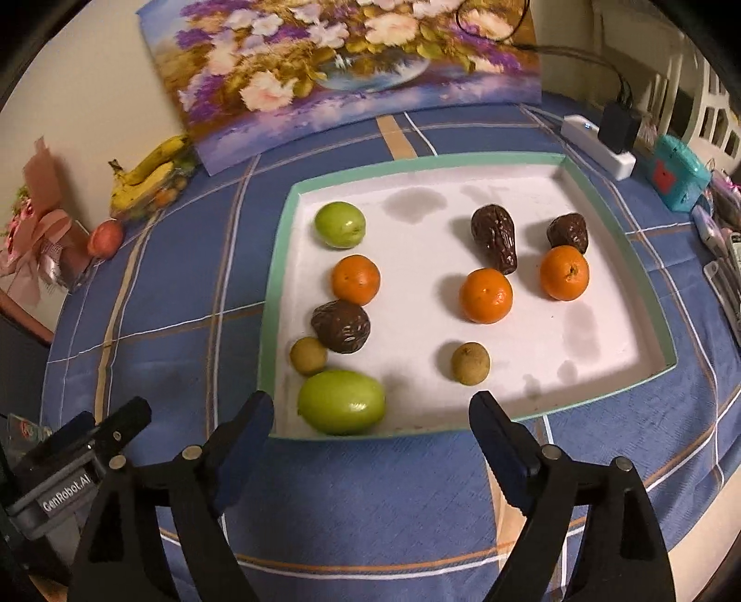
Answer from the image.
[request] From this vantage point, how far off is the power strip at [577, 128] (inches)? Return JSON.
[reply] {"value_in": 9.3}
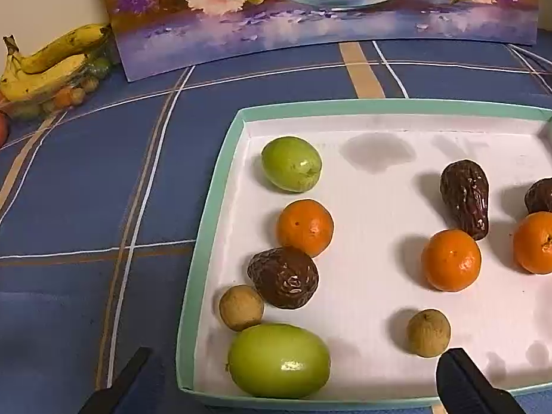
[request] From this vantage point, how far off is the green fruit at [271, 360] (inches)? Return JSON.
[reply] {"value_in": 6.4}
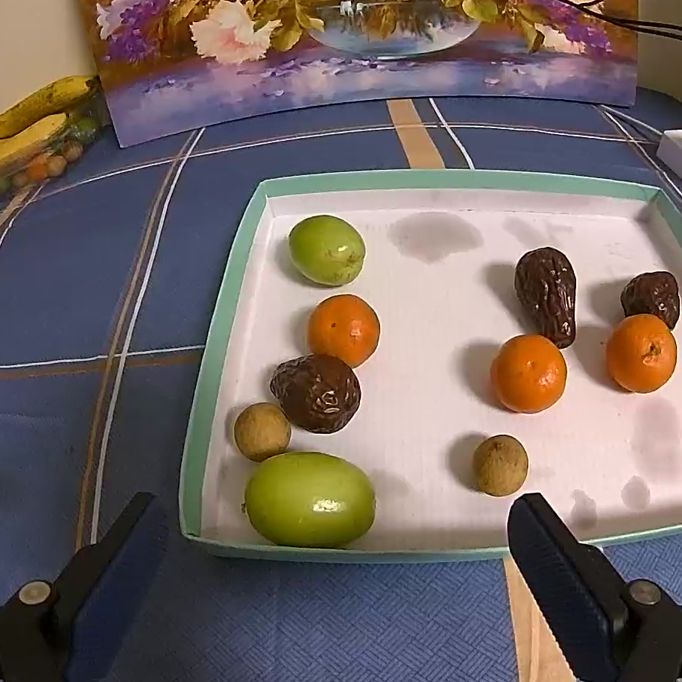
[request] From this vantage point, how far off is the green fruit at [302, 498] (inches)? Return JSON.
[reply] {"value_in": 6.3}
